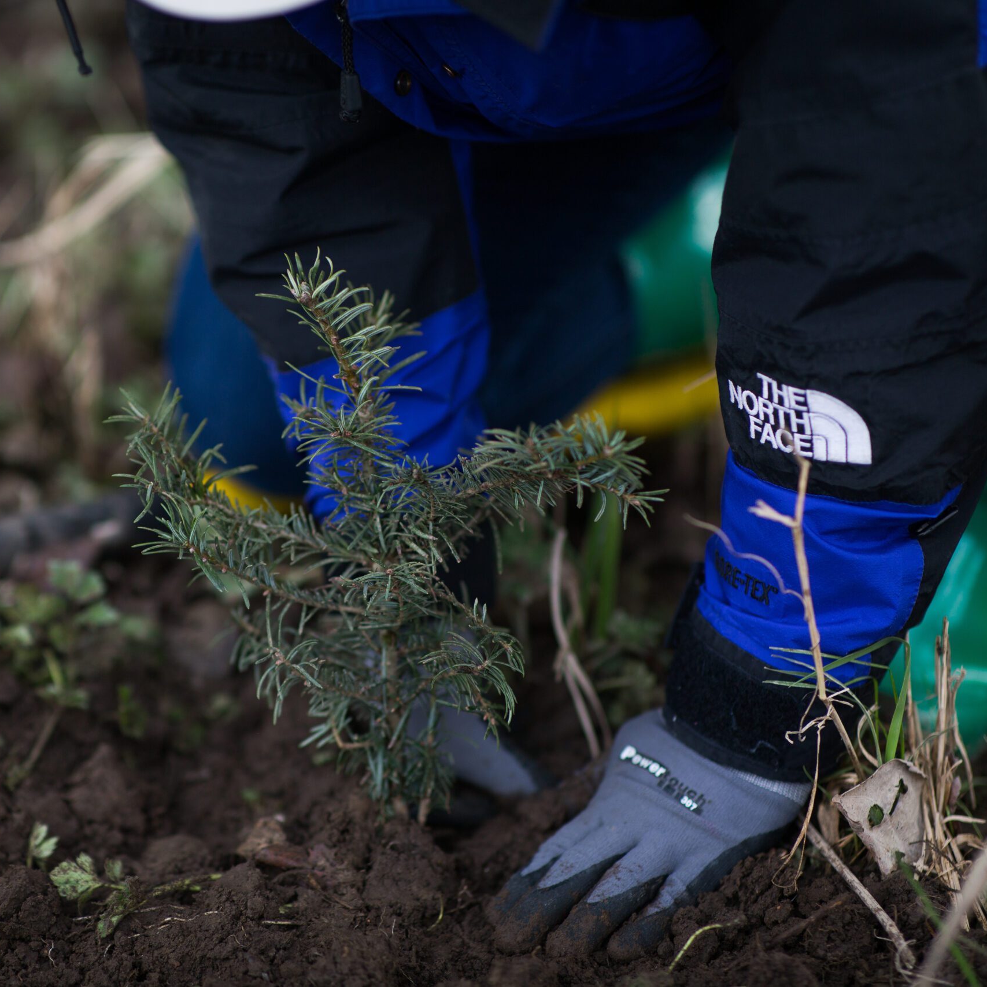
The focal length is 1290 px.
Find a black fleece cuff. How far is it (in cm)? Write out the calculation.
Location: (745, 703)
Edge pixels: (668, 644), (831, 768)
Span in the image = sqrt((831 - 668)^2 + (768 - 644)^2) = 205 px
True span ≈ 10.1 cm
Distance = focal length * true span / span in the image = 1290 * 10.1 / 205 = 63.6 cm
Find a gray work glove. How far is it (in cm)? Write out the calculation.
Location: (640, 847)
Edge pixels: (495, 945), (803, 782)
Span in the image = sqrt((803 - 495)^2 + (945 - 782)^2) = 348 px
True span ≈ 17.2 cm
Distance = focal length * true span / span in the image = 1290 * 17.2 / 348 = 63.8 cm
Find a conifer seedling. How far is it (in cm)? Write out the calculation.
Location: (371, 546)
Edge pixels: (291, 262), (442, 799)
Span in the image = sqrt((442 - 291)^2 + (799 - 262)^2) = 558 px
True span ≈ 26.5 cm
Distance = focal length * true span / span in the image = 1290 * 26.5 / 558 = 61.3 cm
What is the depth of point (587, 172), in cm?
82.9
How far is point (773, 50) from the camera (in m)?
0.538
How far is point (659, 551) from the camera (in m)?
0.920
